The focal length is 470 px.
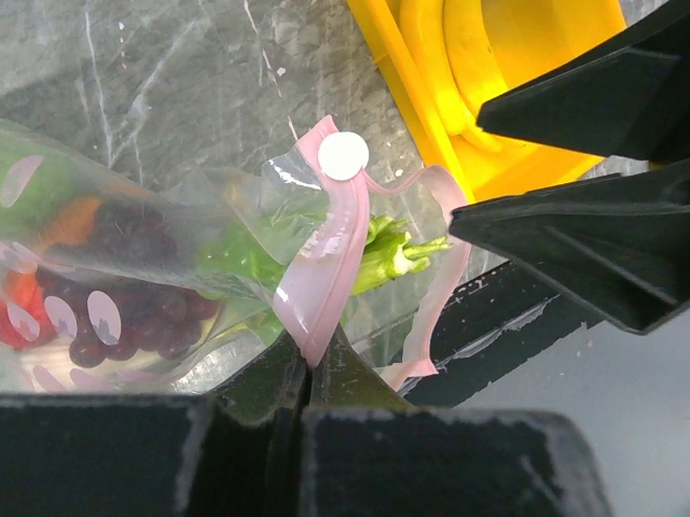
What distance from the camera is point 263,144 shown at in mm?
403

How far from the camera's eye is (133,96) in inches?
14.31

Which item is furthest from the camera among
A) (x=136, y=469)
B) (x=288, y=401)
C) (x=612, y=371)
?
(x=612, y=371)

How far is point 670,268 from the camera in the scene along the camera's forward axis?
0.512 ft

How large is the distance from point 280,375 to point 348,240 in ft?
0.16

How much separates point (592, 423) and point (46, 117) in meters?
0.66

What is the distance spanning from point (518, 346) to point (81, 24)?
1.668 ft

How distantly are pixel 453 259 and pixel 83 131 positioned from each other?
296 mm

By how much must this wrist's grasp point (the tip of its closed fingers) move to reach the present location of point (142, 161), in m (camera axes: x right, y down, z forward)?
(-0.154, -0.097, 0.221)

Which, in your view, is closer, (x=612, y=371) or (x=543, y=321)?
(x=543, y=321)

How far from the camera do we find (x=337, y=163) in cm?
14.9

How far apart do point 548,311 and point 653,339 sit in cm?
18.8

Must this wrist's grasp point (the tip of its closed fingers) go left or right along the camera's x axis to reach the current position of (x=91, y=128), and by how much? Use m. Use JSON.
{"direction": "left", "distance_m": 0.188}

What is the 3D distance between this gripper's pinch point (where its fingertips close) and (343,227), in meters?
0.03

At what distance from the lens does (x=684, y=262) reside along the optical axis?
0.498 ft

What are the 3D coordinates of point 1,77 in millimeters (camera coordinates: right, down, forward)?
(-249, -132, 331)

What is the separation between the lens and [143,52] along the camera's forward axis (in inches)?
14.30

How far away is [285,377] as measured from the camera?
0.09 metres

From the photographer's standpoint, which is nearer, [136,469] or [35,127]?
[136,469]

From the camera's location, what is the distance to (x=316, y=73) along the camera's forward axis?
41.5 centimetres

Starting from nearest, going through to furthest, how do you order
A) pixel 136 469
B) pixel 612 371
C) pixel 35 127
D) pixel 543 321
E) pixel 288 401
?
1. pixel 136 469
2. pixel 288 401
3. pixel 35 127
4. pixel 543 321
5. pixel 612 371

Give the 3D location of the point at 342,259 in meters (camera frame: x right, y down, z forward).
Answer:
(-0.001, 0.000, 0.124)

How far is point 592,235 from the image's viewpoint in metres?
0.16

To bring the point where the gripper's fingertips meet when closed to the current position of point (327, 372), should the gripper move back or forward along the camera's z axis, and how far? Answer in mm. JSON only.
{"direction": "back", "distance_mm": 57}

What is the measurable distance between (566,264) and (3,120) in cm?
38.3

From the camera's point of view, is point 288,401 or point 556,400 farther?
point 556,400

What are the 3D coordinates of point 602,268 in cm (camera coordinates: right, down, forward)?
(9.4, 0.4, 17.1)
